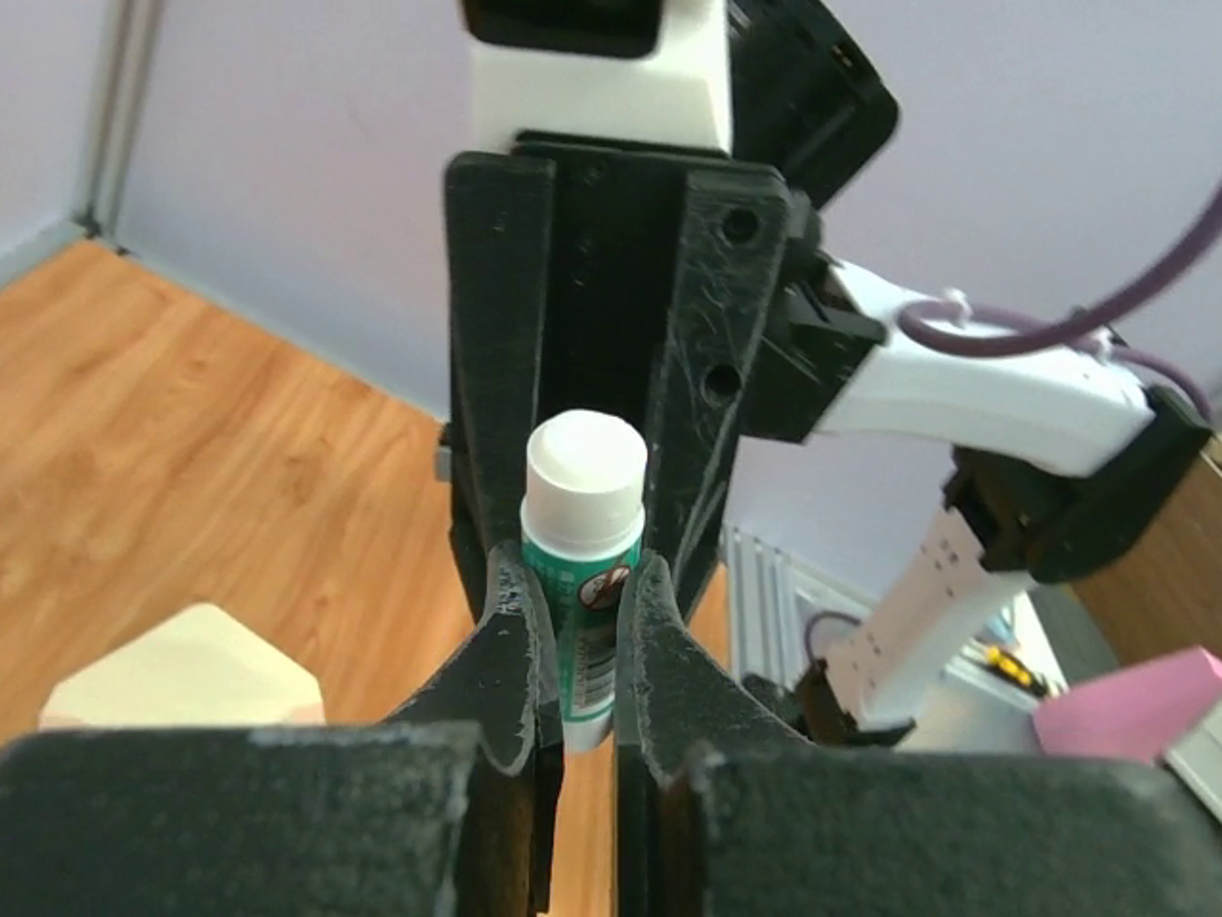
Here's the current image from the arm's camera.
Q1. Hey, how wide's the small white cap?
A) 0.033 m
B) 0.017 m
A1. B

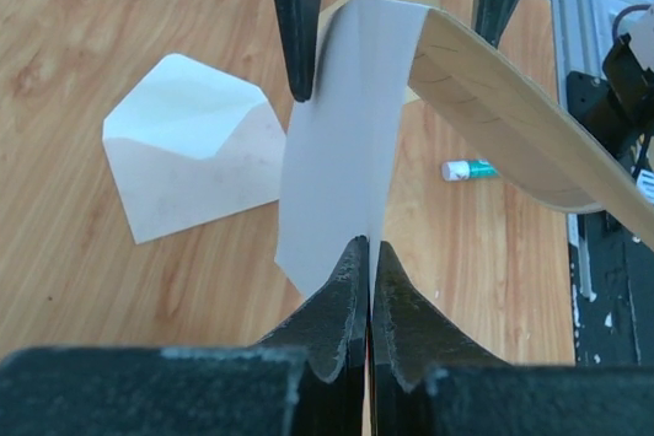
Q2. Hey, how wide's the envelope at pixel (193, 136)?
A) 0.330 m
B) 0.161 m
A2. B

